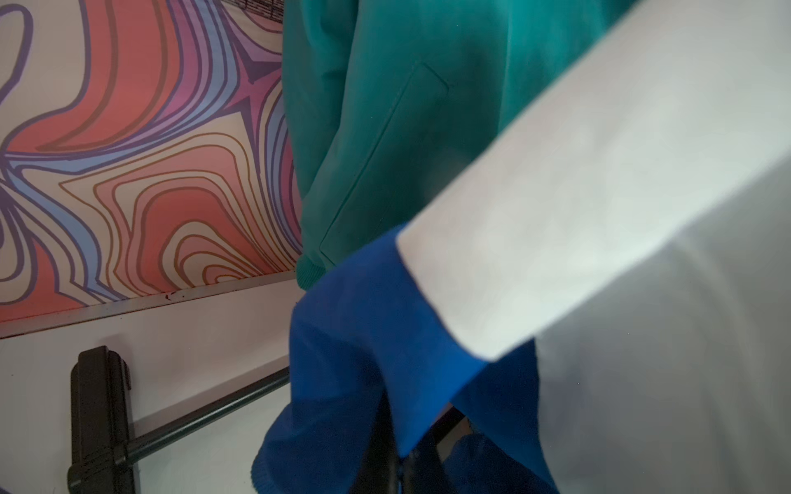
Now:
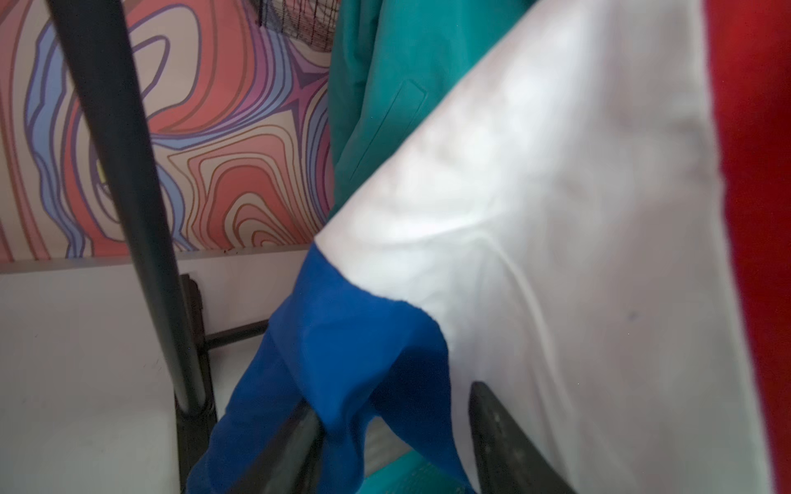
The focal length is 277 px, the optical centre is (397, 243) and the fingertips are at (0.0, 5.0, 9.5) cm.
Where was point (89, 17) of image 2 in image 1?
out of view
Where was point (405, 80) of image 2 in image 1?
[417, 63]
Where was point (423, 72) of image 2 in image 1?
[449, 49]
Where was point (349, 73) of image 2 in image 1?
[315, 53]
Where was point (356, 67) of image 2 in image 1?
[326, 44]
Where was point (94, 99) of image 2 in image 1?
out of view
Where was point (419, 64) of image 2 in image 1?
[442, 34]
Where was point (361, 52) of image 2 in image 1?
[334, 21]
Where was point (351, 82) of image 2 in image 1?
[319, 69]
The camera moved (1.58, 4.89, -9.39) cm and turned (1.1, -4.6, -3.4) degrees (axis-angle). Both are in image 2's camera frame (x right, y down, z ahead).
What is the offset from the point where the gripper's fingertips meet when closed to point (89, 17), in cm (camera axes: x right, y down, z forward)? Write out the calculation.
Match in image 1: out of view, so can't triangulate
Estimated depth ≈ 10.3 cm
Right of the camera ≈ -11.5 cm
Down from the camera ≈ -7.9 cm
Offset = (right, down, depth) − fingertips = (-11.5, -7.9, 10.3) − (0.0, 5.0, 9.5) = (-11.5, -12.9, 0.8) cm
Is that point where the fingertips would close? no
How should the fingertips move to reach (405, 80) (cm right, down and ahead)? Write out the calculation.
Match in image 1: (417, 63)
Lens distortion: small
Corrected for the turn = (417, 63) rotated by (-1.1, 4.6, 3.4) degrees = (450, 71)
Shift in x = 450 − 405 = 45 px
Pixels from centre = 450 − 397 = 53 px
Depth = (focal length × move right − pixels from centre × move ahead) ÷ shift = (277 × 1.58 − 53 × (-9.39)) ÷ 45 = (437.66 − (-497.67)) ÷ 45 = 935.33 ÷ 45 = 20.8 cm
Right of the camera ≈ 0.6 cm
Down from the camera ≈ -11.5 cm
Offset = (right, down, depth) − fingertips = (0.6, -11.5, 20.8) − (0.0, 5.0, 9.5) = (0.6, -16.5, 11.3) cm
Is that point where the fingertips would close? no
